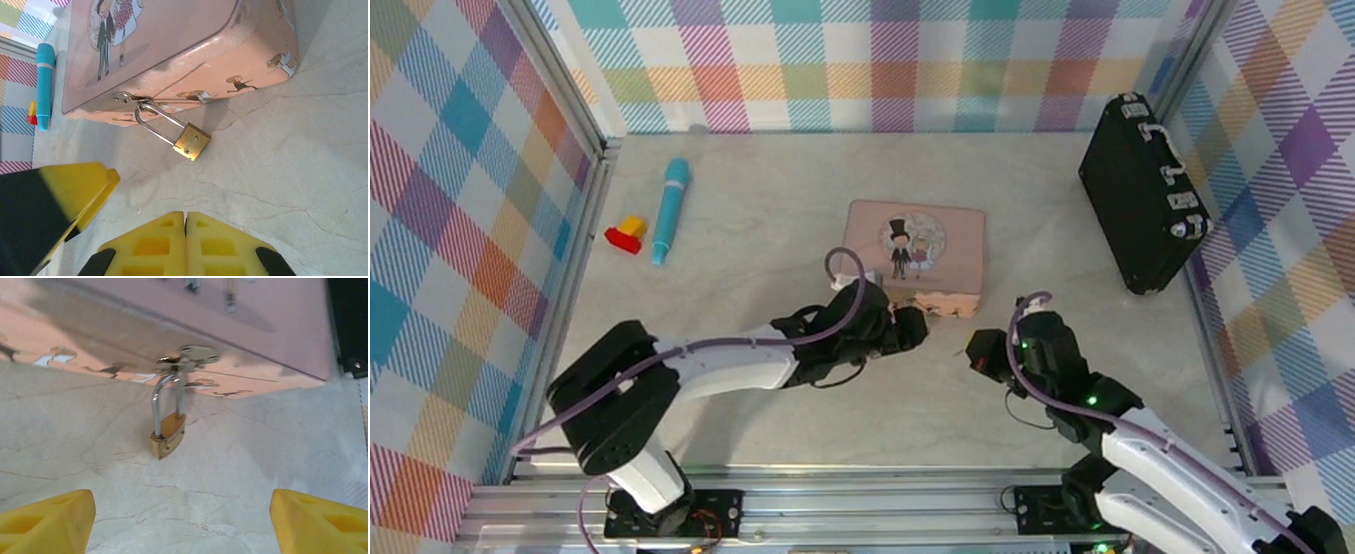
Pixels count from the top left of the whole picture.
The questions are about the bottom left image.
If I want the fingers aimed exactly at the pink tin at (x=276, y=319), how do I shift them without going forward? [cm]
5.4 to the right, then 6.6 up

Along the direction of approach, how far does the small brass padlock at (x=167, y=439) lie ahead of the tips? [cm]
6.1

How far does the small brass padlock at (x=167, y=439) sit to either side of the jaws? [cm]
0.9 to the left

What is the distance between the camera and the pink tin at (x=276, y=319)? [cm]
12.8

